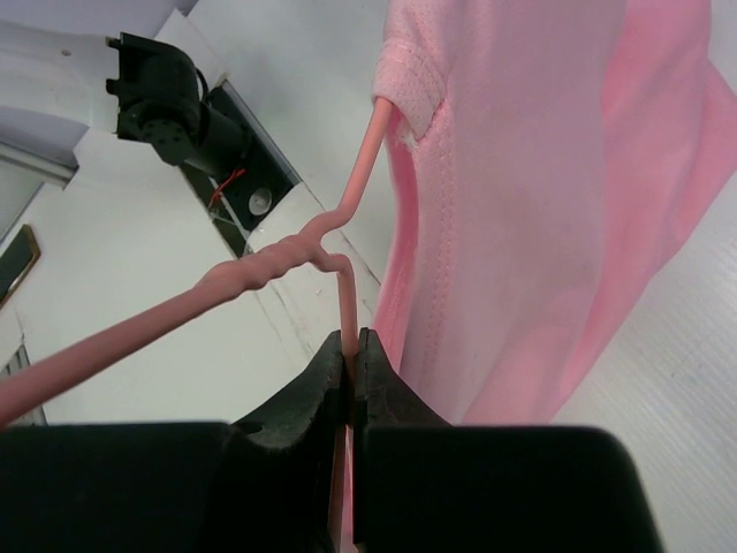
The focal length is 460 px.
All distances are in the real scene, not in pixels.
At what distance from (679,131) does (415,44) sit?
224 mm

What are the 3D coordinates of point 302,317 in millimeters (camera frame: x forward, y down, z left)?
(424, 35, 64)

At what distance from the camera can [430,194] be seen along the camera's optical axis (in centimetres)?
16.5

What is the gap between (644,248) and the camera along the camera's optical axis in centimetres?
28.5

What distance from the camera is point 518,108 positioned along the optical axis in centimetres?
21.1

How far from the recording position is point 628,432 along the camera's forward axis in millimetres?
284

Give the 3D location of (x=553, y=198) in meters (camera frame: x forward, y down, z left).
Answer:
(0.244, -0.044, -0.098)

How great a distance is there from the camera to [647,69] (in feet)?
0.94

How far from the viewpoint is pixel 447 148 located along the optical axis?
166 mm

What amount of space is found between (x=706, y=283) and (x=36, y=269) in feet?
2.79

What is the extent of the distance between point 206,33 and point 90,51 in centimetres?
26.8

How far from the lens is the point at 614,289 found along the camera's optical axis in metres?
0.29

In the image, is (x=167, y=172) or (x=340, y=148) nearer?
(x=340, y=148)

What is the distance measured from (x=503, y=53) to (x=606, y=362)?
0.21m

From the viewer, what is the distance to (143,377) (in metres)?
0.53

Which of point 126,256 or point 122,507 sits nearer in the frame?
point 122,507

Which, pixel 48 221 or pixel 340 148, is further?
pixel 48 221

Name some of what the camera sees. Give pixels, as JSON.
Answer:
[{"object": "hanger", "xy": [276, 259]}]
